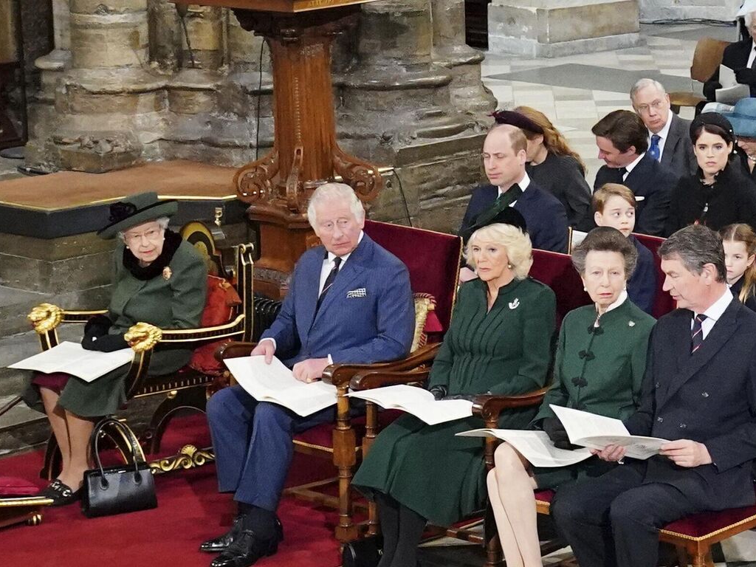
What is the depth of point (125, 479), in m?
6.08
